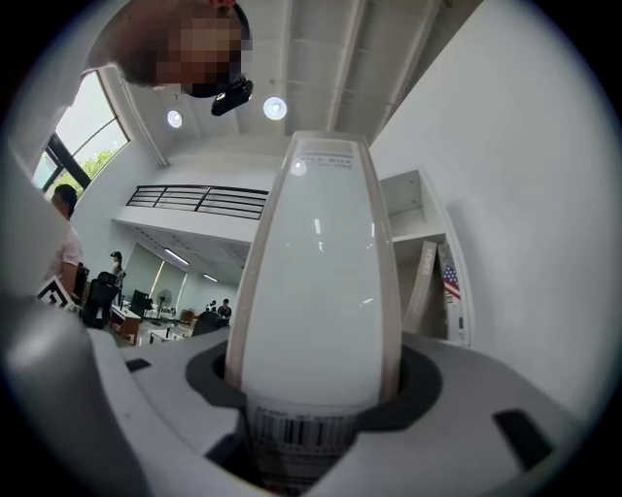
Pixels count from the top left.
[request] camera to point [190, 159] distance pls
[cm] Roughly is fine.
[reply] 337 cm.
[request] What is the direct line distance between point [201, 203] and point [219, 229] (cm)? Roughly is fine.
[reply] 118 cm.
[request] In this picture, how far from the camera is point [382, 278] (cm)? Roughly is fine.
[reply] 7 cm.
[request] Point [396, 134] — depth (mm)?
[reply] 1154 mm.
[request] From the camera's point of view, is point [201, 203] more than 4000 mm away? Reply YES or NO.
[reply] NO.
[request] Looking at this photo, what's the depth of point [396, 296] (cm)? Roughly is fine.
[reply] 7 cm.
